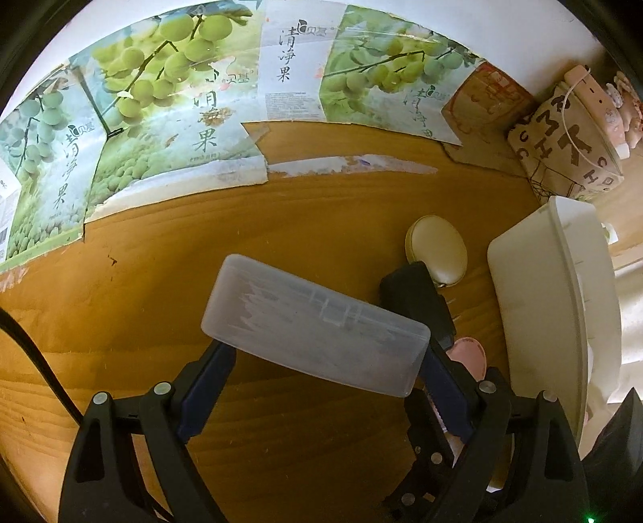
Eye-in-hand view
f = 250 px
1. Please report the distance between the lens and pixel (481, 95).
19.9 centimeters
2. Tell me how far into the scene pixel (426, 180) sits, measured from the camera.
19.2 centimeters
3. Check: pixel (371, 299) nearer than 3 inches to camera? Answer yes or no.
No
